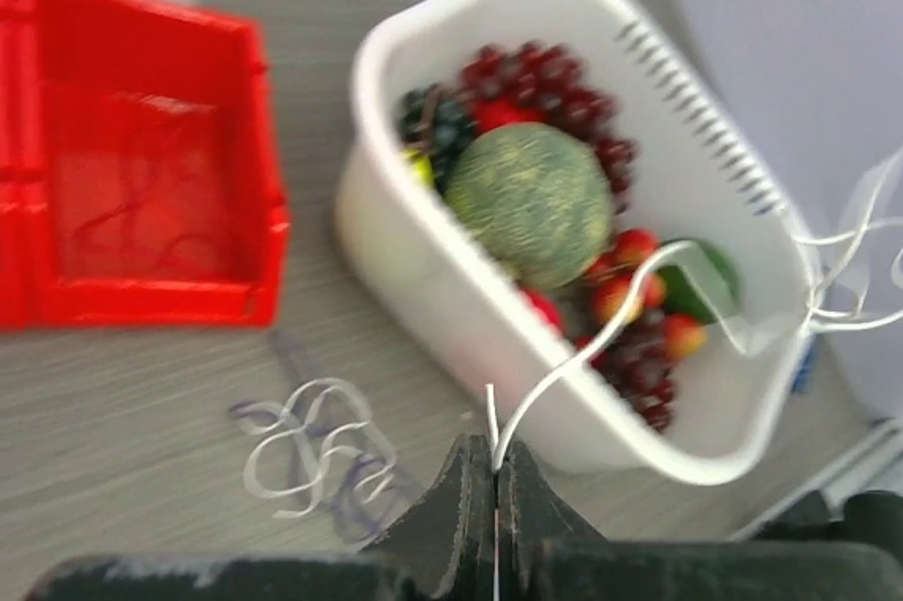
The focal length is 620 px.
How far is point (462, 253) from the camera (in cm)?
31.6
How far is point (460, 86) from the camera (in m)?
0.467
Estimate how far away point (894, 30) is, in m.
0.651
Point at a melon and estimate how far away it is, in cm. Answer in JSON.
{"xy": [528, 192], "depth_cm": 39.8}
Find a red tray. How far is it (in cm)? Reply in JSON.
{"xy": [146, 214], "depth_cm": 38.2}
